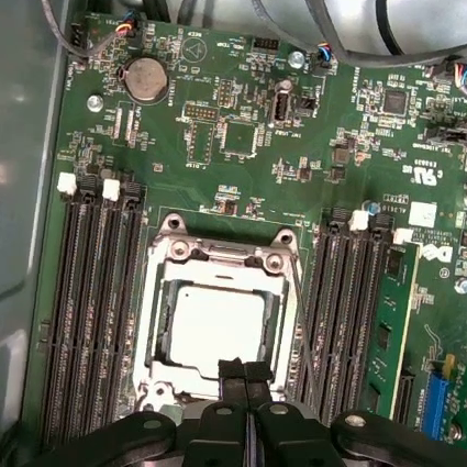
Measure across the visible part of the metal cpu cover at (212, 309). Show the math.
Actual size ≈ 7.6 cm
Endpoints: (142, 302), (295, 319)
Size in the image = sqrt((295 - 142)^2 + (319 - 302)^2) = 154 px
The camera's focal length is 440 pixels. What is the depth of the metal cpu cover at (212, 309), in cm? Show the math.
Distance from the camera = focal length * actual size / size in the image = 440 * 7.6 / 154 = 21.7 cm
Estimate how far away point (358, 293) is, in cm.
21.3
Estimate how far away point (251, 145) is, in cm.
21.4
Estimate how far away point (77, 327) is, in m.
0.212
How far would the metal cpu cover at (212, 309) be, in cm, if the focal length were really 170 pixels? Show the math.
Distance from the camera = focal length * actual size / size in the image = 170 * 7.6 / 154 = 8.4 cm
